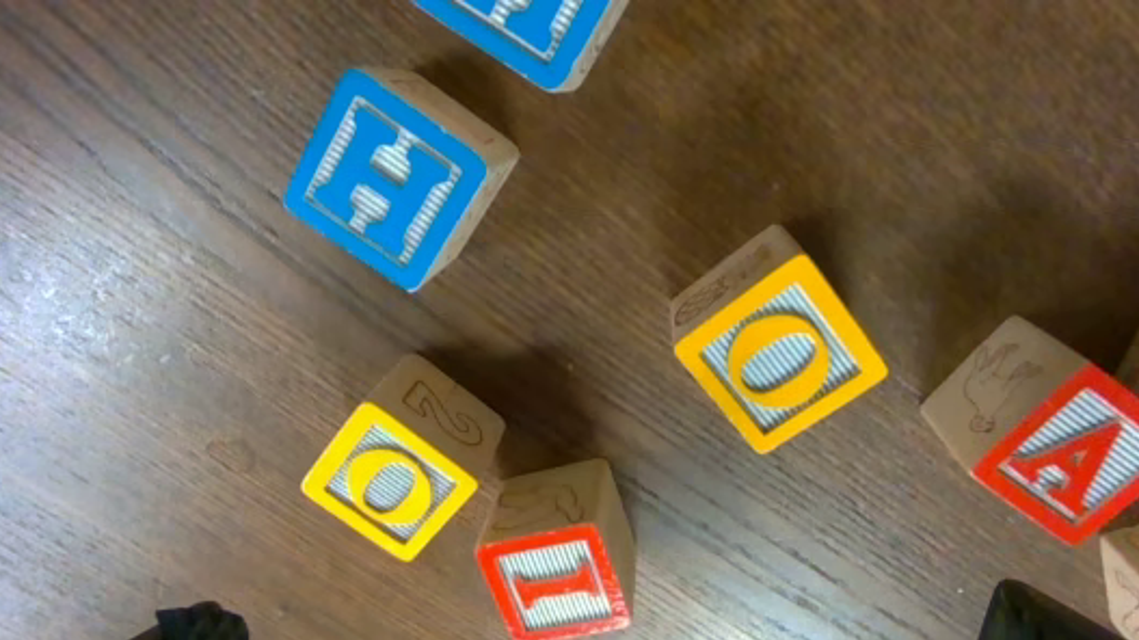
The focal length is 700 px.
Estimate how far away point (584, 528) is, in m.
0.153
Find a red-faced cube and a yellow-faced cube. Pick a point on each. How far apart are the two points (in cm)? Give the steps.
Red-faced cube: pixel (558, 548), depth ≈ 15.5 cm
Yellow-faced cube: pixel (774, 349), depth ≈ 13.2 cm
Difference across the image ≈ 6.0 cm
Depth difference = 15.5 - 13.2 = 2.3 cm
Distance = √(difference across the image² + depth difference²) = √(6.0² + 2.3²) = 6.4 cm
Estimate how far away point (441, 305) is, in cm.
16.7
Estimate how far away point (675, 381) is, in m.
0.169
